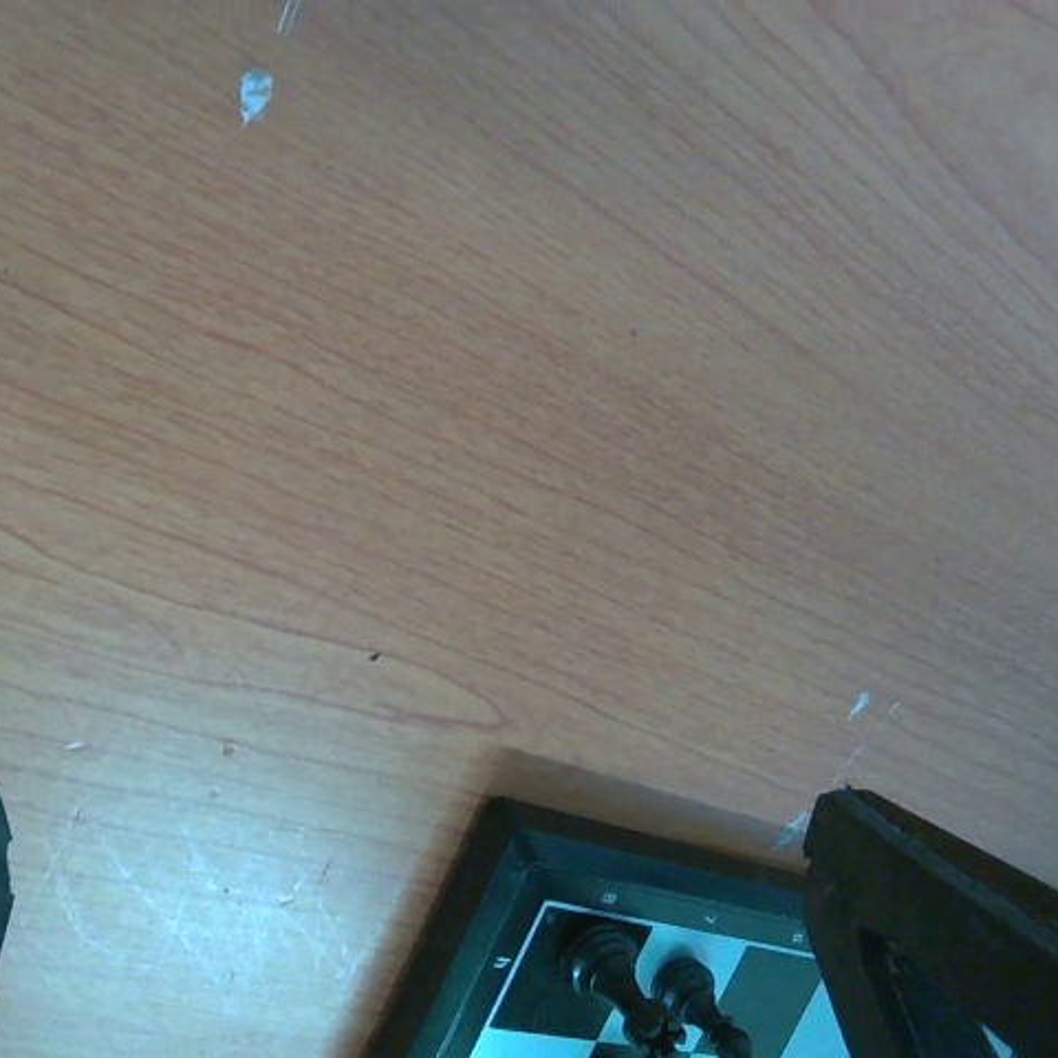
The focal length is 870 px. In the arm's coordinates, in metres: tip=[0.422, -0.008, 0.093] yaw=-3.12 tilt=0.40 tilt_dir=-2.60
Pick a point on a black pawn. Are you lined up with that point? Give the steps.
Black pawn: pixel (682, 986)
Where the gripper would land: (267, 619)
Offset right in the image ≈ 0.090 m
Offset up in the image ≈ -0.094 m
Image right, in the arm's axes = (cos(yaw), sin(yaw)) = (cos(-3.12), sin(-3.12)) = (-1.000, -0.022)
Image up, in the arm's axes = (-sin(yaw), cos(yaw)) = (0.022, -1.000)
Move = offset right × image right + offset up × image up = 0.090 × (-1.000, -0.022) + (-0.094) × (0.022, -1.000) = (-0.092, 0.092) m
Goal = tip + move = (0.422, -0.008) + (-0.092, 0.092) = (0.330, 0.084) m
Distance to move = √((-0.092)² + 0.092²) = 0.130 m
Lined up (within 0.02 m)? 0.130 ≥ 0.02, so no
